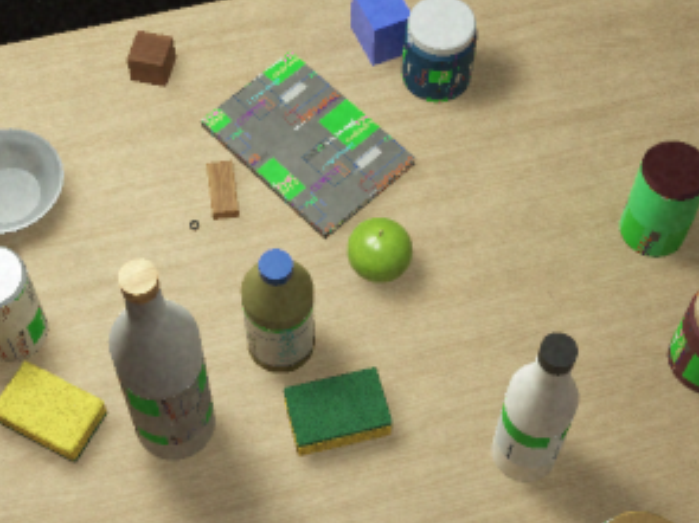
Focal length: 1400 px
- does the cube at (152, 57) sit further than 3 metres away from the lens
True or false?
- false
- Tell me the distance between the can at (1, 304) and the cube at (152, 57).
- approximately 0.36 metres
- whats closer to the camera the spot at pixel (81, 24) or the bottle at (278, 313)
- the bottle at (278, 313)
- Is the spot at pixel (280, 315) out past 0.5 metres from the camera? True or false?
- true
- What distance is the can at (1, 304) from the camera at?
- approximately 1.24 metres
- Is the camera more than 4 metres away from the spot at pixel (382, 60)? True or false?
- false
